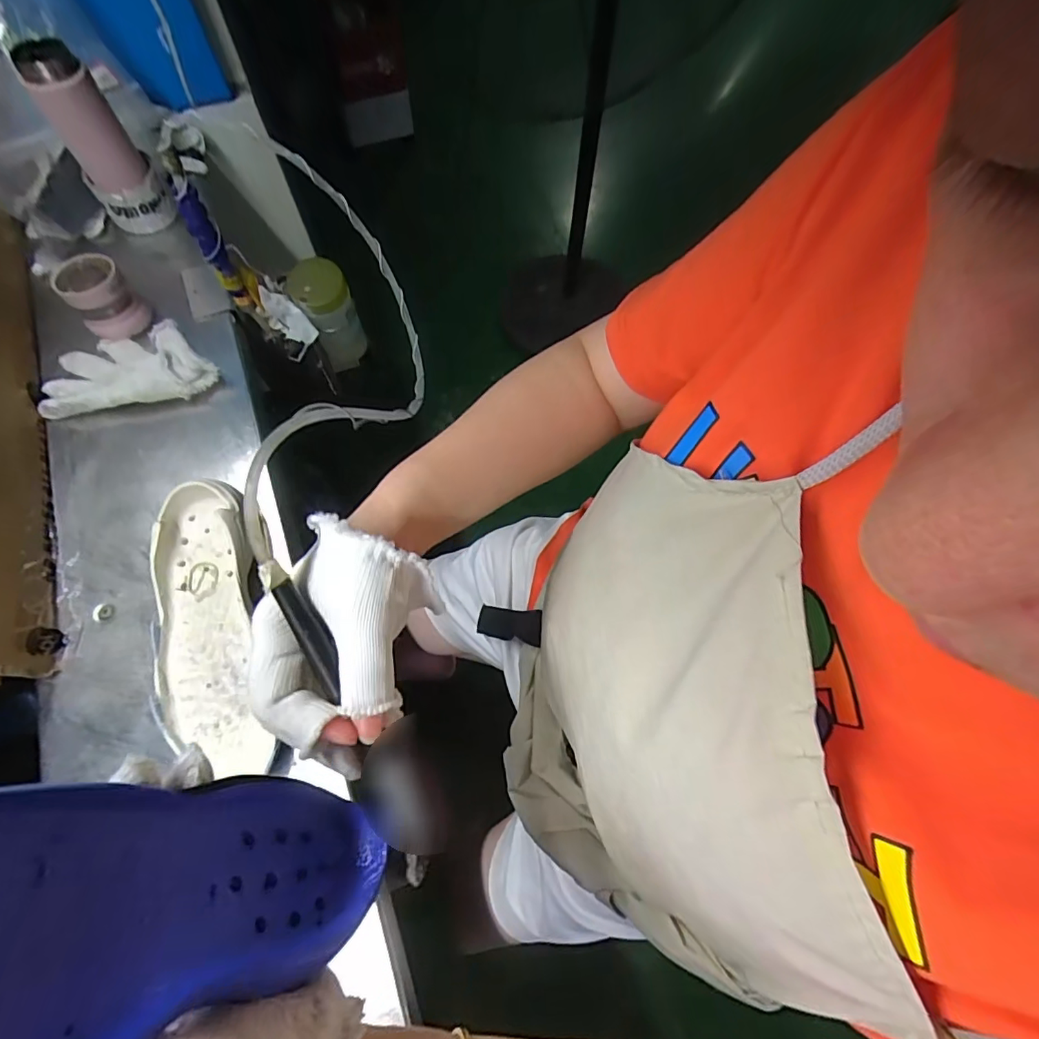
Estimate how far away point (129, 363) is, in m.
0.567
